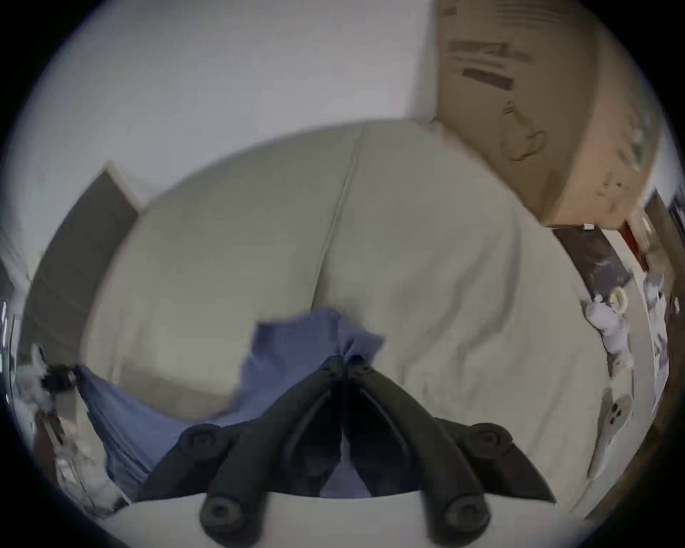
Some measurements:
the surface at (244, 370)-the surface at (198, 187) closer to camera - the surface at (244, 370)
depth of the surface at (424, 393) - 0.160 m
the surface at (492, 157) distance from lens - 0.341 m
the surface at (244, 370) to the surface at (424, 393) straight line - 0.192 m
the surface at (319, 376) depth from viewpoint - 0.087 m
